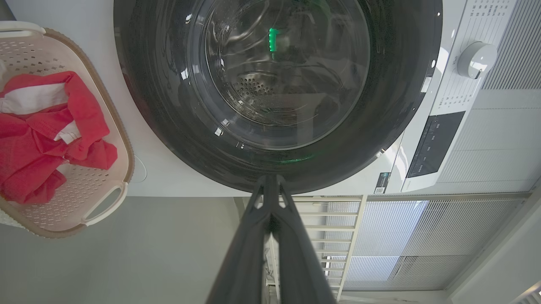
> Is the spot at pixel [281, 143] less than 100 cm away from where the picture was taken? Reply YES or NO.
YES
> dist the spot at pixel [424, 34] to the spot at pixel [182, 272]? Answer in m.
1.126 m
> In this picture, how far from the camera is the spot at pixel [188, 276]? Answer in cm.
97.5 cm
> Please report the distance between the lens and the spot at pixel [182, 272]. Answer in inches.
36.3 in
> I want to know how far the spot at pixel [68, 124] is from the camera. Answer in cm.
29.9 cm
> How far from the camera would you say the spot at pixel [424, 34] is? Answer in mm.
265 mm
